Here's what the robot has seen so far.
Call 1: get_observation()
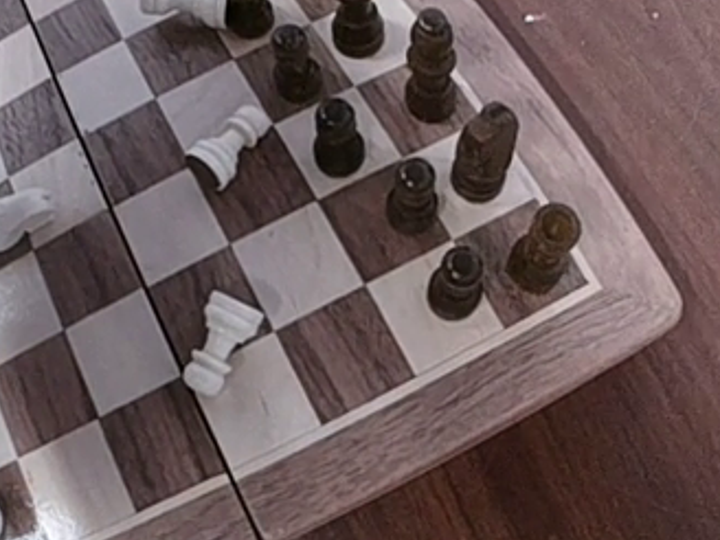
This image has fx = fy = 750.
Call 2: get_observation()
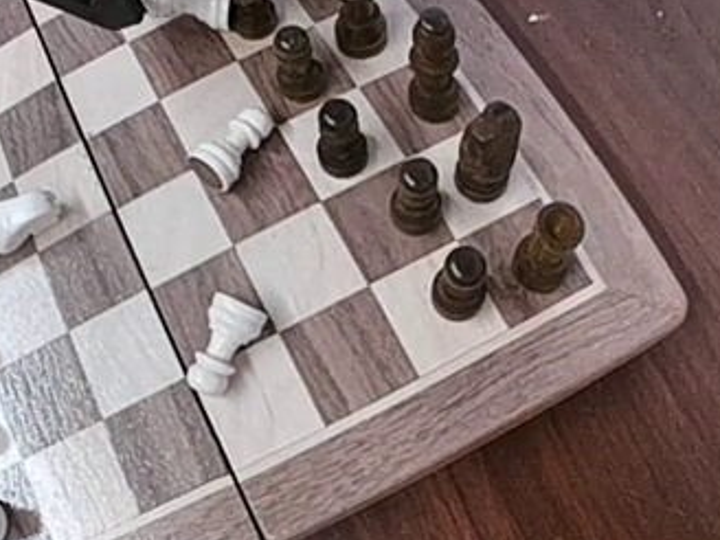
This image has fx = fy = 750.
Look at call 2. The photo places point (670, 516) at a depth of 21.4 centimetres.
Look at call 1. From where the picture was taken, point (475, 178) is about 21.1 centimetres away.
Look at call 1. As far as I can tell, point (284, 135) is 23.4 centimetres from the camera.
